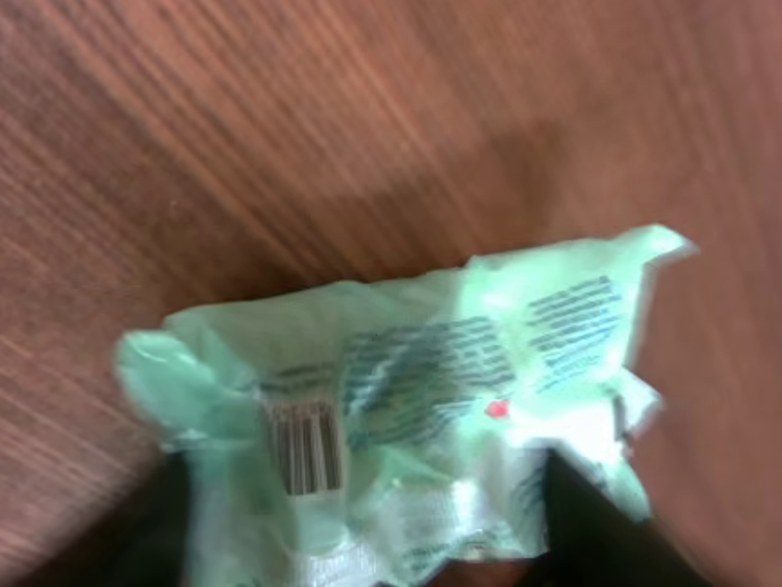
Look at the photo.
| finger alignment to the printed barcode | 0.011 m to the left / 0.004 m up. |
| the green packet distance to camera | 0.103 m. |
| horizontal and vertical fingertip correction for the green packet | 0.001 m to the left / 0.004 m up. |
